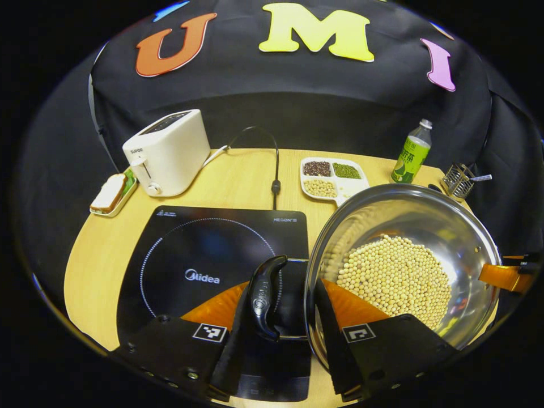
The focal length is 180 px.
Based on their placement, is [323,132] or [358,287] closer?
[358,287]

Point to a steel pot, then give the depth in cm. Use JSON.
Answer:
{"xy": [428, 220], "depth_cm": 18.1}

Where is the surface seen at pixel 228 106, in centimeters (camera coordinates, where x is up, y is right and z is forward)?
(33.6, -14.2, 47.1)

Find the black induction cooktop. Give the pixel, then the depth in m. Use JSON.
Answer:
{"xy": [195, 255], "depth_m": 0.209}

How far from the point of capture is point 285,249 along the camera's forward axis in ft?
0.716

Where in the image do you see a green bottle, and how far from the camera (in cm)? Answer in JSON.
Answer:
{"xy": [411, 153], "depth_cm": 29.7}

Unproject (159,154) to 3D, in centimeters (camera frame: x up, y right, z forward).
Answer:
(10.8, -22.0, 29.0)

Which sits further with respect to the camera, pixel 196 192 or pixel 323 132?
pixel 323 132

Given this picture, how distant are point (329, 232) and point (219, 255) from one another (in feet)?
0.450

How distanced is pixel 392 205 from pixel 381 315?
159mm

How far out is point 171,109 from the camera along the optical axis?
1.504ft

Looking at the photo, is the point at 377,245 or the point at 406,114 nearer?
the point at 377,245

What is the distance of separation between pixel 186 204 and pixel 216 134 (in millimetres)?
320

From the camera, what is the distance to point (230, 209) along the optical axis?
26.9cm

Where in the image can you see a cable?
(275, 182)

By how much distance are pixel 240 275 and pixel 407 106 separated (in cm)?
71.5

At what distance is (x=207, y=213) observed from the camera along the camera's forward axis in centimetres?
26.3

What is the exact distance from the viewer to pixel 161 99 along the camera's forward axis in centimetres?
42.4

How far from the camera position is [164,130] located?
284 millimetres

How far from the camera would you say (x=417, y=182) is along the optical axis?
0.389m

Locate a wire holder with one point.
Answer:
(459, 179)

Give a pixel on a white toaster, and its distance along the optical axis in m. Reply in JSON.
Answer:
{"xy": [170, 150], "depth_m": 0.302}

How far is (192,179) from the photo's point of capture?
0.397 m
